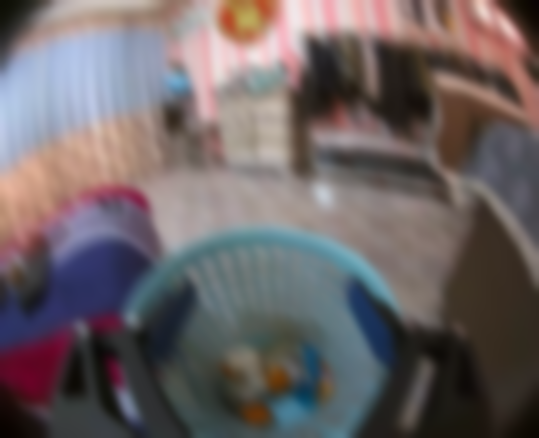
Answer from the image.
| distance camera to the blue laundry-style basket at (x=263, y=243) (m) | 0.26 |
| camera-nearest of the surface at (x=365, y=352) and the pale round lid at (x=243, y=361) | surface at (x=365, y=352) |
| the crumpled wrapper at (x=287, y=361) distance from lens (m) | 0.29 |
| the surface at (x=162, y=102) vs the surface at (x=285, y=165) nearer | surface at (x=285, y=165) |
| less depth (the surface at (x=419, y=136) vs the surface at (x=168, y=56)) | surface at (x=419, y=136) |
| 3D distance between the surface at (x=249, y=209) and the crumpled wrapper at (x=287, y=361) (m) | 1.17 |
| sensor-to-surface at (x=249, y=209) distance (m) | 1.40 |
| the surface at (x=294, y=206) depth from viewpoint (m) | 1.39 |
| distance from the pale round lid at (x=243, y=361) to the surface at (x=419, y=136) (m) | 2.15 |
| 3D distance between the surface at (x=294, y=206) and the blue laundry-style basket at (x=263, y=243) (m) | 1.15 |
